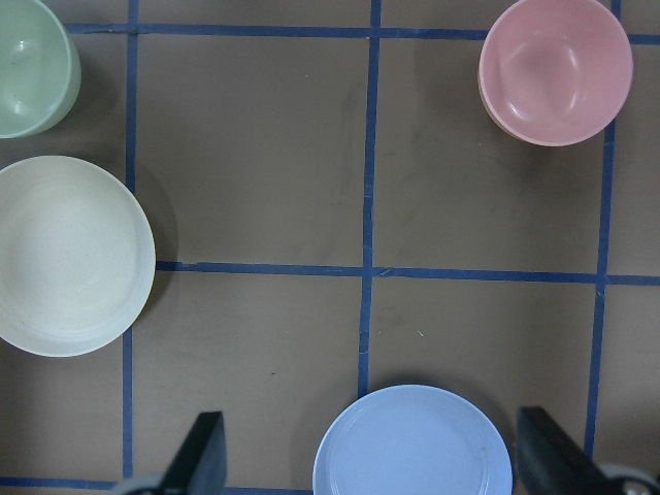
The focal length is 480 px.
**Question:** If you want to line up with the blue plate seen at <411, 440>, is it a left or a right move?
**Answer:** right

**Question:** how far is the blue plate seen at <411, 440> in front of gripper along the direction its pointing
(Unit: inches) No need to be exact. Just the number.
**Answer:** 13

